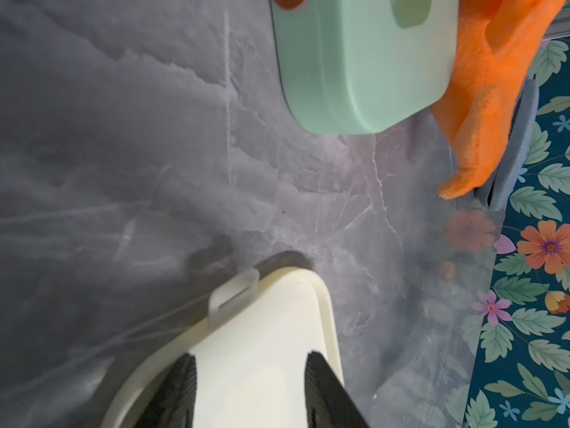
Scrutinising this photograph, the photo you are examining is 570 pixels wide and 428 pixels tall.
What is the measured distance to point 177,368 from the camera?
82 millimetres

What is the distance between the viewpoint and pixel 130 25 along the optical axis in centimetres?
6.8

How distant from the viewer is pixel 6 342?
0.199ft

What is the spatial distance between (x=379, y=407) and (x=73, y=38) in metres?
0.285

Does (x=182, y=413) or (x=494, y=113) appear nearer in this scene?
(x=182, y=413)

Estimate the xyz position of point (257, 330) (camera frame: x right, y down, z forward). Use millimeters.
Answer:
(-12, 44, 119)

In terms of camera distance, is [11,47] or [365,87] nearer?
[11,47]

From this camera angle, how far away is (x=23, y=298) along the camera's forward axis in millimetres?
62

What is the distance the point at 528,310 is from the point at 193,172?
2.362 feet

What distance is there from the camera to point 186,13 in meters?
0.078

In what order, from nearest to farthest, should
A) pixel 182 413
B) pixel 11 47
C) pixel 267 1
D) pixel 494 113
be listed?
pixel 11 47 → pixel 182 413 → pixel 267 1 → pixel 494 113

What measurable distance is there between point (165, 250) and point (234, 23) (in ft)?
0.231

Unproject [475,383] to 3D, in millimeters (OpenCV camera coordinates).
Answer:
(380, 319, 641)

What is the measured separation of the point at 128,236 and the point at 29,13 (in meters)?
0.052

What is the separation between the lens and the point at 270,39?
0.331 feet

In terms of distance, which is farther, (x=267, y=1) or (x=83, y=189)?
(x=267, y=1)

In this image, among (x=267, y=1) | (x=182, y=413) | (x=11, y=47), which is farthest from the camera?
(x=267, y=1)

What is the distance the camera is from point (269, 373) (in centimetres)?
12.8

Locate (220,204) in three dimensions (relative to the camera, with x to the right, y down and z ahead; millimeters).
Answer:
(-23, -3, 97)

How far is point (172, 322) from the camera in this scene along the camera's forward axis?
0.092 m

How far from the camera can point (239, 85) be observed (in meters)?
0.095

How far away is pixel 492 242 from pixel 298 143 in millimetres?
564

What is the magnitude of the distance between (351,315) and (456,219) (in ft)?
0.704
